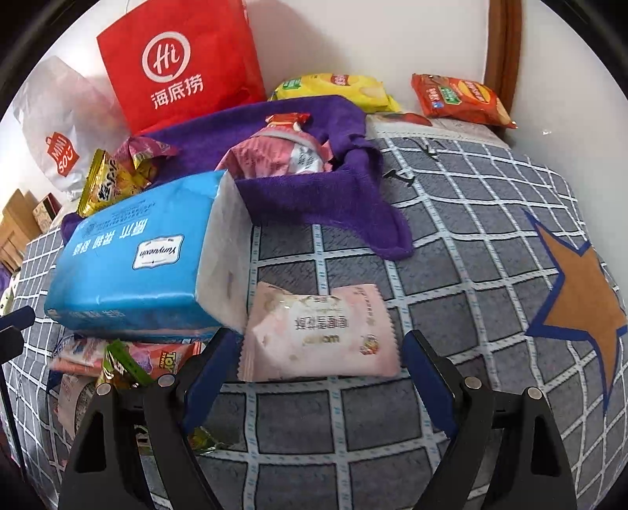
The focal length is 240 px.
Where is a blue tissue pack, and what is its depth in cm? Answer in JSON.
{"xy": [157, 266], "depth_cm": 8.5}
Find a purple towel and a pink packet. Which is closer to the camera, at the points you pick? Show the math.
Purple towel: at (343, 197), depth ~ 14.3 cm
Pink packet: at (278, 335), depth ~ 11.1 cm
Comparison: 11.1 < 14.3
Closer: pink packet
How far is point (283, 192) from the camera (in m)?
0.145
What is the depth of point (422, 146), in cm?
21.4
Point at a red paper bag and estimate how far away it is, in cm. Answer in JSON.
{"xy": [184, 82], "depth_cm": 22.6}
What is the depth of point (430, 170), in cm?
19.3
